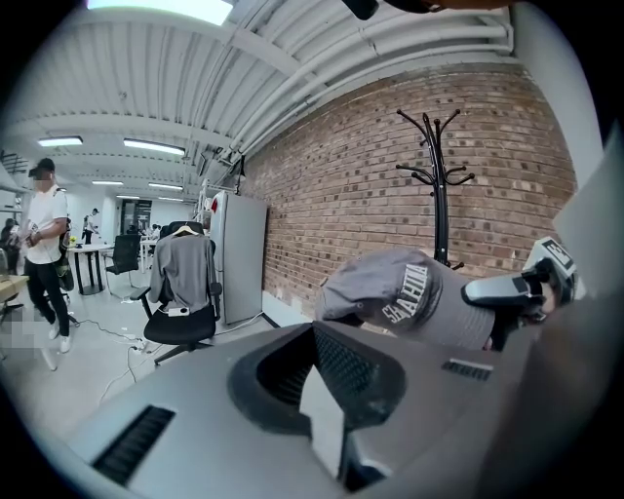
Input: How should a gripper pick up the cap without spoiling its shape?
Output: Grip it gently by the edge of the brim and avoid squashing the crown.
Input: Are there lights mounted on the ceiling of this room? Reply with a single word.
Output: Yes
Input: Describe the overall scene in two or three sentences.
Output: This is a fisheye view of a bright, open workspace with a white ceiling and a brick wall on the right. A grey cap sits close to the camera near a black coat rack, and a grey garment hangs over an office chair. On the left, a person in a white top and dark trousers is standing, with tables and other people farther back.
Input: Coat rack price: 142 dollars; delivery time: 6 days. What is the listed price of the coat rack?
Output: The coat rack is listed at 142 dollars.
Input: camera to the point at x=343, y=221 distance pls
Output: About 3.7 ft
